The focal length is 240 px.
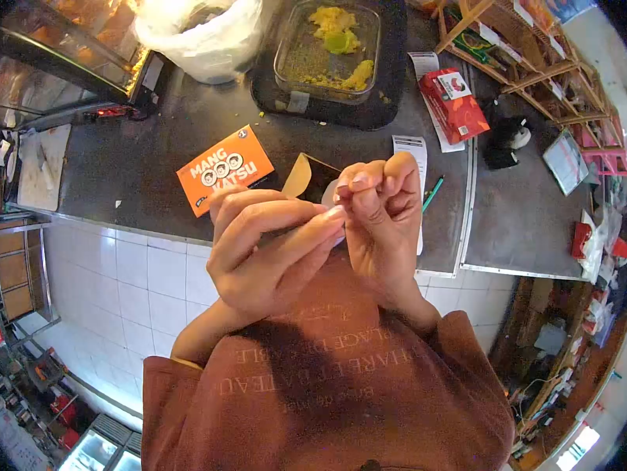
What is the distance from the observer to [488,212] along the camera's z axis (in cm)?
50.8

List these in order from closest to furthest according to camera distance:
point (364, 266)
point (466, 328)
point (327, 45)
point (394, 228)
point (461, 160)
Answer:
1. point (394, 228)
2. point (364, 266)
3. point (466, 328)
4. point (327, 45)
5. point (461, 160)

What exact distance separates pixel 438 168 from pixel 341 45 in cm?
36.3

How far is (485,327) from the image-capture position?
1365 millimetres

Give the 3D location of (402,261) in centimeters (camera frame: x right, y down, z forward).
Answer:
(6.6, 1.9, 17.1)

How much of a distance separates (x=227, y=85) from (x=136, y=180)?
0.303 meters

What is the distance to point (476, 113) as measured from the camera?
1.371 ft

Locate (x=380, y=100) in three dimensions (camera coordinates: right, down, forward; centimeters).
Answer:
(15.3, -30.0, 46.4)

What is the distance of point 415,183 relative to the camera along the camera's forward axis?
0.166m

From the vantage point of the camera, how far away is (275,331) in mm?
222

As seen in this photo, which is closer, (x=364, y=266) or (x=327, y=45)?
(x=364, y=266)

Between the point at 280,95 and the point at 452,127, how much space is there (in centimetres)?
38.7

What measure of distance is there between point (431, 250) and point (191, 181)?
1.753ft

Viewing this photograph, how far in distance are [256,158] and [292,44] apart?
30.6 cm

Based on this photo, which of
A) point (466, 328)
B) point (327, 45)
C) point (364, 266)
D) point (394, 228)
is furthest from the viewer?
point (327, 45)

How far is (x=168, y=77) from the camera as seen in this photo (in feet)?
1.308

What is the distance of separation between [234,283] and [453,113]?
1.807 feet

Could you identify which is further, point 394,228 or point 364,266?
point 364,266

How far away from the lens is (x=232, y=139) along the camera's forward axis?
0.412 metres

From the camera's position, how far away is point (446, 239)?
1.685 ft

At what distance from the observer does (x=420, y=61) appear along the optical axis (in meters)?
0.436

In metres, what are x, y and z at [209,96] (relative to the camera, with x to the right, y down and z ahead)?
(-0.233, -0.315, 0.445)
